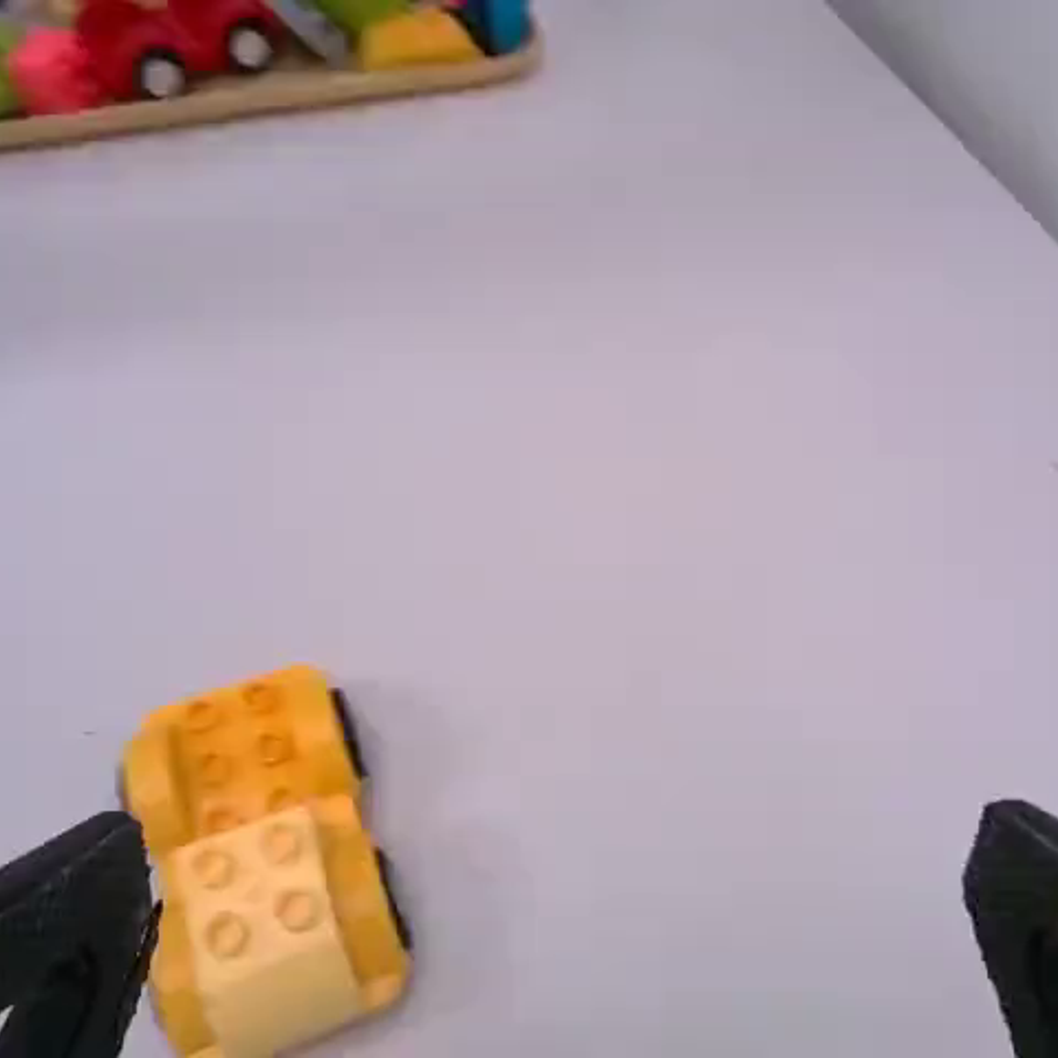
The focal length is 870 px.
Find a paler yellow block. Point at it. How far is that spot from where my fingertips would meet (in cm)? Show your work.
Where the fingertips would meet: pixel (564, 856), depth ≈ 9.5 cm
Paler yellow block: pixel (419, 38), depth ≈ 43.7 cm
Forward = object depth − fingertip depth = 43.7 − 9.5 = 34.2 cm
Right of the fingertips ≈ -7.1 cm
Down from the fingertips ≈ -29.0 cm
Straight-line distance = √(forward² + right² + down²) = √(34.2² + (-7.1)² + (-29.0)²) = 45.4 cm
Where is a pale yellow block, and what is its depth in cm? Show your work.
Position in the image: (274, 975)
Opposite edges: (194, 957), (334, 917)
Apparent size = √((334 − 194)² + (957 − 917)²) = 146 px
Physical size ≈ 3.2 cm
Depth = focal length × physical size / apparent size = 870 × 3.2 / 146 = 19.1 cm
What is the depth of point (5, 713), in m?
0.260
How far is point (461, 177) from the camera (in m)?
0.413
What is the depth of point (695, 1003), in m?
0.227
